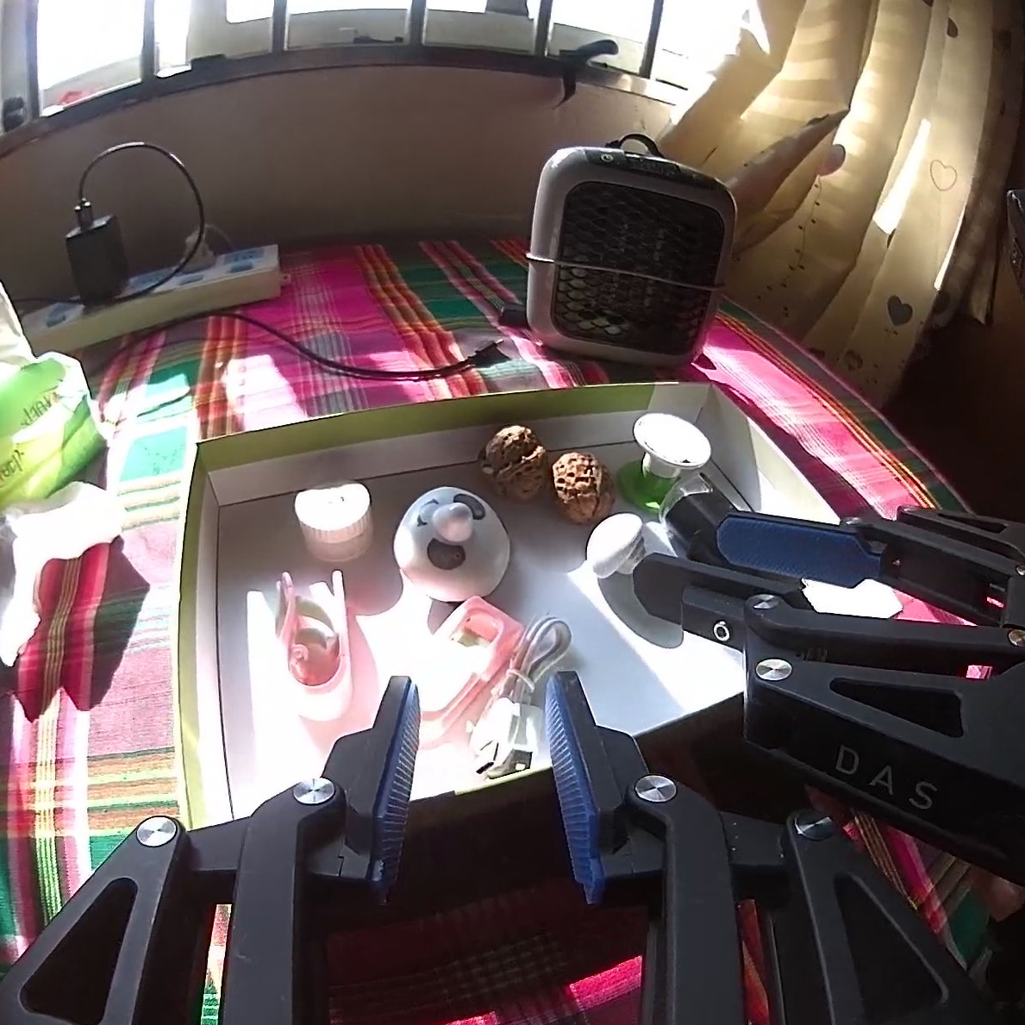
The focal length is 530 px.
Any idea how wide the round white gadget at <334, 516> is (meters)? 0.025 m
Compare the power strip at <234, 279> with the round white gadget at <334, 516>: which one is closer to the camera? The closer one is the round white gadget.
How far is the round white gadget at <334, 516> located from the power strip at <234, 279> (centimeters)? Looks like 27.9 cm.
